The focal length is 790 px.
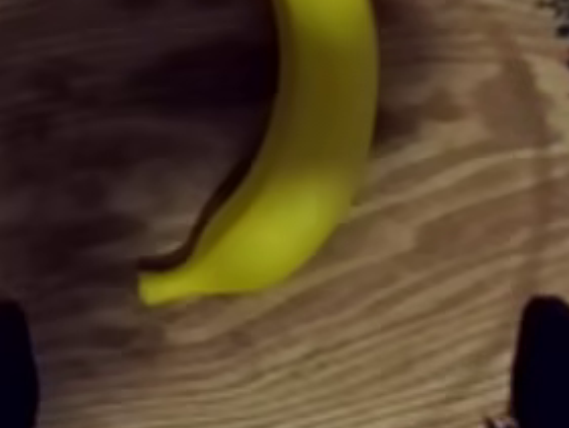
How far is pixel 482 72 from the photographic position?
26.8cm

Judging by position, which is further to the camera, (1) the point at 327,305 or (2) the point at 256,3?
(1) the point at 327,305

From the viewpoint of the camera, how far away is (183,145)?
0.851ft

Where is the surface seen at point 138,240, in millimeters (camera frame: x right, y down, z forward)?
(-49, 9, 265)

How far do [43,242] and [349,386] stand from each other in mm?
123

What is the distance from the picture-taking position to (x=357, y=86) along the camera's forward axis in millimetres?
232

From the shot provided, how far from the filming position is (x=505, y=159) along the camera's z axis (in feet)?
0.910

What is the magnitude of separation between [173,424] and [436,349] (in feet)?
0.334

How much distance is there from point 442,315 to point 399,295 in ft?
0.063

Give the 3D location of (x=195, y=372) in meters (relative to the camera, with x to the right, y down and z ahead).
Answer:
(-0.032, 0.057, 0.279)

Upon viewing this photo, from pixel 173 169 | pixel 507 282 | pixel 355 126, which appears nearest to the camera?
pixel 355 126

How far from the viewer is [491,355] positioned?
29.4 cm

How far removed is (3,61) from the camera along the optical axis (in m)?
0.240

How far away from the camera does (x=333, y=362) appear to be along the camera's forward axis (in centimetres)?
28.7

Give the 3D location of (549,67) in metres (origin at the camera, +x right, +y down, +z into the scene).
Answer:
(0.095, -0.052, 0.268)

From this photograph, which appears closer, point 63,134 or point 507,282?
point 63,134

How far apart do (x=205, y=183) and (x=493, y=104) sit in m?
0.105

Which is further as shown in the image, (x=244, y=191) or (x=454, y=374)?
(x=454, y=374)

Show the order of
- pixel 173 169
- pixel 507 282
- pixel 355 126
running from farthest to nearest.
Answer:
pixel 507 282 > pixel 173 169 > pixel 355 126

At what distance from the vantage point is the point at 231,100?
258 mm

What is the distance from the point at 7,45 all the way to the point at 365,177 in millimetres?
129

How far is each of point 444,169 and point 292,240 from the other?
0.067m

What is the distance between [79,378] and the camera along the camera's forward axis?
272 mm
